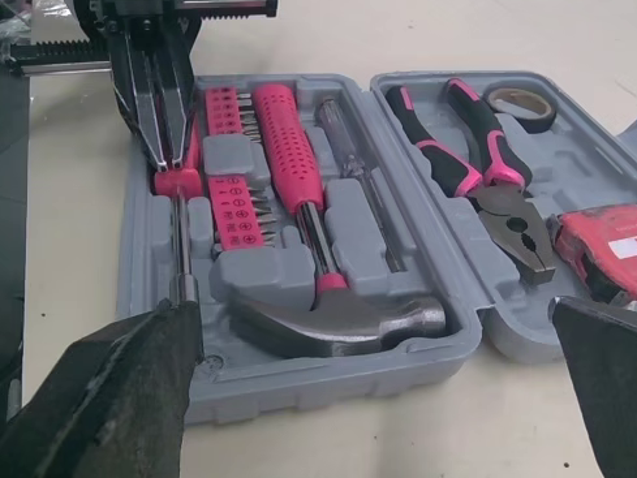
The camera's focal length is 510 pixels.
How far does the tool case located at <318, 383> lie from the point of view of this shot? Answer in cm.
15.0 cm

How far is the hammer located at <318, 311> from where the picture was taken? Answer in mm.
171 mm

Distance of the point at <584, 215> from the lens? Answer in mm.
211 mm

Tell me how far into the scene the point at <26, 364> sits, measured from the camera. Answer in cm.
17.3 cm

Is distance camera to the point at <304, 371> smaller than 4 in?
No

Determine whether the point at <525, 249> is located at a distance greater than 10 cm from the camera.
Yes

